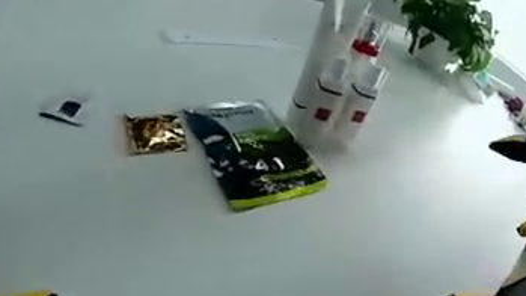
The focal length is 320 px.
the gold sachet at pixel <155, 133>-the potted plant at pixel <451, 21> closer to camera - the gold sachet
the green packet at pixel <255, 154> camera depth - 13.3 inches
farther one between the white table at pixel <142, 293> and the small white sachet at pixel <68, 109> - the small white sachet
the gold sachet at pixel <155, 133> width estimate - 2.4 inches
